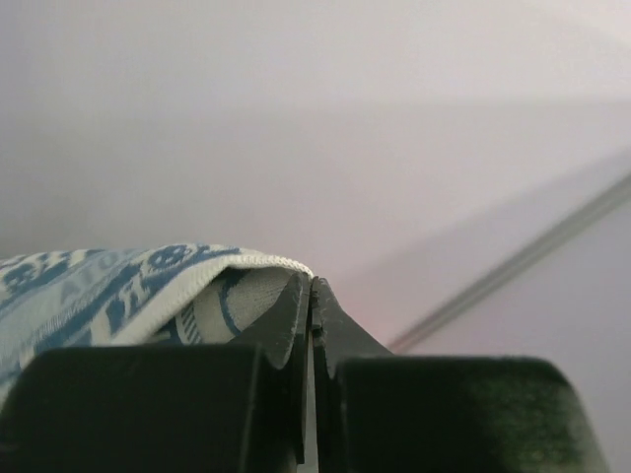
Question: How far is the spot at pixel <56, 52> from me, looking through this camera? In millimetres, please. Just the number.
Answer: 346

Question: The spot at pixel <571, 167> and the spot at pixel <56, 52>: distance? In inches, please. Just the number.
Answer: 29.4

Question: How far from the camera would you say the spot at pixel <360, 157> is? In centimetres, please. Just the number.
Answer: 52.1

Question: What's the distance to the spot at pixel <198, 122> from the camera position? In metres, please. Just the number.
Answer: 0.427

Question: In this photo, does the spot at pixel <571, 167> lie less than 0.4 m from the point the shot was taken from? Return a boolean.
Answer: False

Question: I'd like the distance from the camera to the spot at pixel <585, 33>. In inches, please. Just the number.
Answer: 19.2

